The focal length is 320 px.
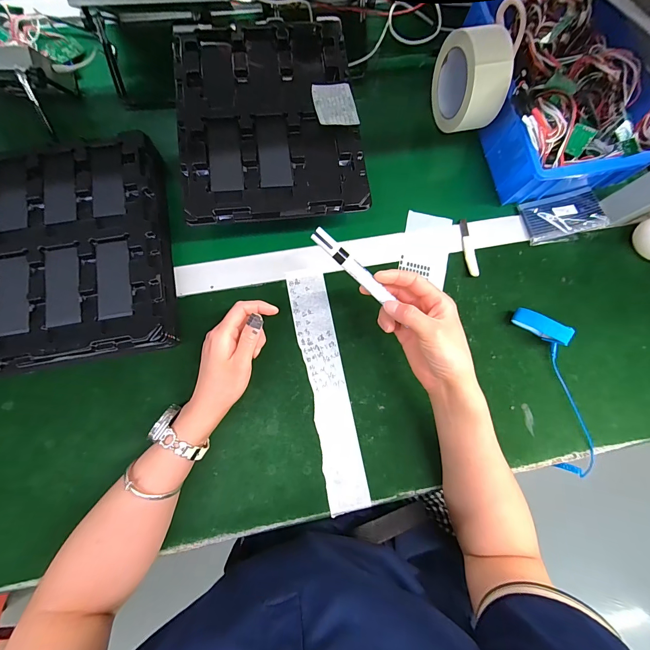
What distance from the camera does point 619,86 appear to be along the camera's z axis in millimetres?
392

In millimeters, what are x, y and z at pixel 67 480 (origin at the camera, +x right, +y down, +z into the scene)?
(-297, 180, 367)

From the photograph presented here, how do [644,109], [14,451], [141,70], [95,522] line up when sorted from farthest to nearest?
[141,70] → [644,109] → [14,451] → [95,522]

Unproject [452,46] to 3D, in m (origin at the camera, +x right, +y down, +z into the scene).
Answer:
(0.167, -0.364, 0.415)

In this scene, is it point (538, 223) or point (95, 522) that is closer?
point (95, 522)

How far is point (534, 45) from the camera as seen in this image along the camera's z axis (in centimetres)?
40.8

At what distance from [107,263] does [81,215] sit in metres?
0.072

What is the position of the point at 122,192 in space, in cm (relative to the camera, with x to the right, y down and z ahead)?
(-25.1, -16.4, 39.4)

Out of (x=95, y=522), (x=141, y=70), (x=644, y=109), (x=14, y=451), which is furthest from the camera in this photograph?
(x=141, y=70)

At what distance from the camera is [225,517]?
0.370m

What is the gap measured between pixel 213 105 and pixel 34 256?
27.8 centimetres

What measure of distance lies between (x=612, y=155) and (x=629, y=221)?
0.392 ft

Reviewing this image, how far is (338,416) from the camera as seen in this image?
40.1 cm

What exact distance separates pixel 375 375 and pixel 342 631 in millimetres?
249

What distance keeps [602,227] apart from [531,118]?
7.93 inches

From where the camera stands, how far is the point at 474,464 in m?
0.333

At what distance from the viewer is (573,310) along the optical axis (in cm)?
44.4

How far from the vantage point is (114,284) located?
0.372 metres

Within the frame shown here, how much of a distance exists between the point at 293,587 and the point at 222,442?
0.590 feet

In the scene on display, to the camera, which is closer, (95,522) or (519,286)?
(95,522)

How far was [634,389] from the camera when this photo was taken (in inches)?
17.10

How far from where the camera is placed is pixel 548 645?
0.221m

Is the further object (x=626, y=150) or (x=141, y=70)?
(x=141, y=70)
